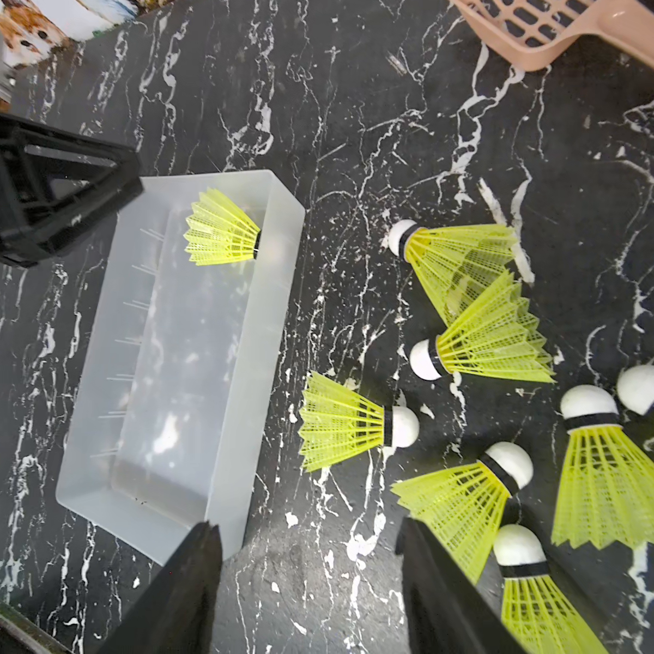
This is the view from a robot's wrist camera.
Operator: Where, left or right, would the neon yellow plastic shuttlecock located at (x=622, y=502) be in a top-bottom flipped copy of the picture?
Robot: right
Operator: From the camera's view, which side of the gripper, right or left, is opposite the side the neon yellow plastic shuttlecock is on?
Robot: left
